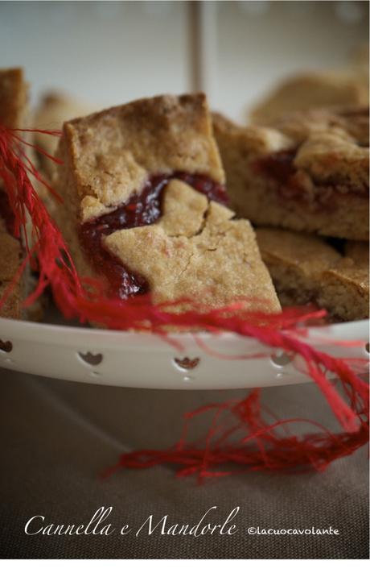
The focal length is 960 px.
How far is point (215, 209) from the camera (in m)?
0.248
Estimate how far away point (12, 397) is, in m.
0.255
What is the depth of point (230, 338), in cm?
19.7
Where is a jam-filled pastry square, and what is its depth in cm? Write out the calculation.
Pixel: (156, 207)
Endpoints: (85, 117), (264, 310)
Apparent size = sqrt((264 - 85)^2 + (310 - 117)^2) = 263 px
Actual size: about 6.6 cm
Depth = focal length * actual size / apparent size = 960 * 6.6 / 263 = 24.1 cm
